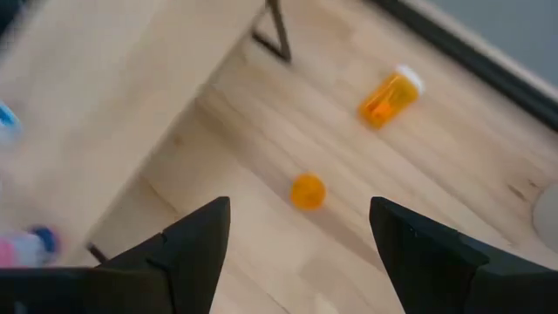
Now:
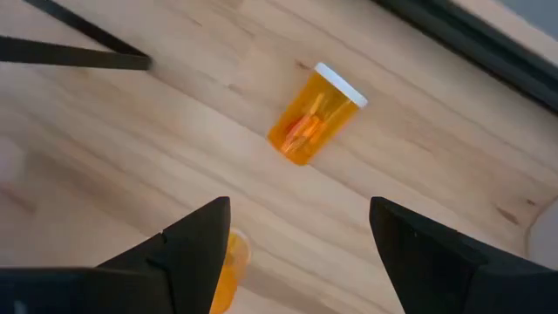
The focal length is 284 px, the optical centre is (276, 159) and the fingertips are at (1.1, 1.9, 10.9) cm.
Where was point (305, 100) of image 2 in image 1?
[383, 90]
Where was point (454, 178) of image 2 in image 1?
[477, 158]
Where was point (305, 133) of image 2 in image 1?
[380, 112]
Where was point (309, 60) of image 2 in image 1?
[388, 70]
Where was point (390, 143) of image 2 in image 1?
[433, 128]
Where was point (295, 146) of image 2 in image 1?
[373, 117]
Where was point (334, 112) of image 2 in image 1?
[399, 101]
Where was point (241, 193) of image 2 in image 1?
[329, 151]
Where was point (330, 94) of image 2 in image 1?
[399, 88]
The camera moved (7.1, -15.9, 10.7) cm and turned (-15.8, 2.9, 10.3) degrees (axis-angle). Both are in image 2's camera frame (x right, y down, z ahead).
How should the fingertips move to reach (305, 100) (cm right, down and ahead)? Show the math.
In image 1: (383, 90)
Lens distortion: small
Without the rotation = (383, 90) rotated by (15.8, -2.9, -10.3) degrees = (356, -19)
Parallax in y = -19 - 100 = -119 px
Pixels from centre = -19 - 159 = -178 px
Depth = (focal length · move down - pixels from centre · move ahead) / parallax = (284 · (-15.9) - (-178) · 10.7) / (-119) = (-4515.6 - (-1904.6)) / (-119) = -2611 / (-119) = 21.9 cm
Right of the camera = (x - centre x) · depth / focal length = (305 - 276) · 21.9 / 284 = 2.2 cm
Down from the camera = (y - centre y) · depth / focal length = (100 - 159) · 21.9 / 284 = -4.5 cm
Offset = (right, down, depth) - fingertips = (2.2, -4.5, 21.9) - (1.1, 1.9, 10.9) = (1.1, -6.4, 11.0) cm
Would the fingertips close on that exact spot? no
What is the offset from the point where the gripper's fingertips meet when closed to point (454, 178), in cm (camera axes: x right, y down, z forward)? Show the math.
In image 1: (477, 158)
Lens distortion: small
Without the rotation = (477, 158) rotated by (15.8, -2.9, -10.3) degrees = (456, 43)
Parallax in y = 43 - 178 = -135 px
Pixels from centre = 43 - 159 = -116 px
Depth = (focal length · move down - pixels from centre · move ahead) / parallax = (284 · (-15.9) - (-116) · 10.7) / (-135) = (-4515.6 - (-1241.2)) / (-135) = -3274.4 / (-135) = 24.3 cm
Right of the camera ≈ 15.4 cm
Down from the camera ≈ 1.7 cm
Offset = (right, down, depth) - fingertips = (15.4, 1.7, 24.3) - (1.1, 1.9, 10.9) = (14.3, -0.2, 13.4) cm
Would the fingertips close on that exact spot? no
